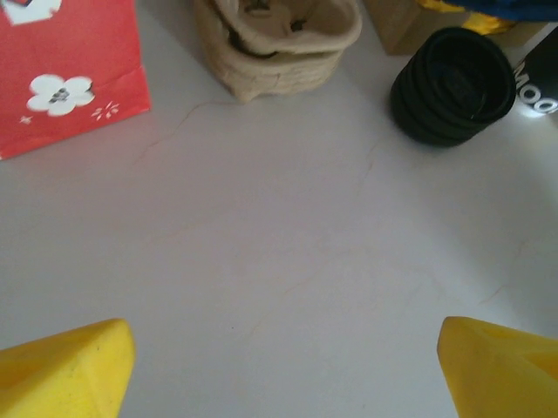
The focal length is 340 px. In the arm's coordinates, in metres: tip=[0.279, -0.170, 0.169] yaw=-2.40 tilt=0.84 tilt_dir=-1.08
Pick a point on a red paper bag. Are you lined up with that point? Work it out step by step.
Red paper bag: pixel (72, 77)
Where the gripper would land if lowered straight down: (225, 337)
Error right in the picture ~ -0.101 m
Error up in the picture ~ 0.139 m
Picture right, in the arm's axes = (cos(yaw), sin(yaw)) = (cos(-2.40), sin(-2.40)) = (-0.737, -0.675)
Picture up, in the arm's axes = (-sin(yaw), cos(yaw)) = (0.675, -0.737)
Move = error right * picture right + error up * picture up = -0.101 * (-0.737, -0.675) + 0.139 * (0.675, -0.737) = (0.168, -0.034) m
Goal = tip + move = (0.279, -0.170) + (0.168, -0.034) = (0.447, -0.204) m
Length of the move = sqrt(0.168**2 + (-0.034)**2) = 0.171 m
Lined up (within 0.02 m)? 0.171 >= 0.02, so no
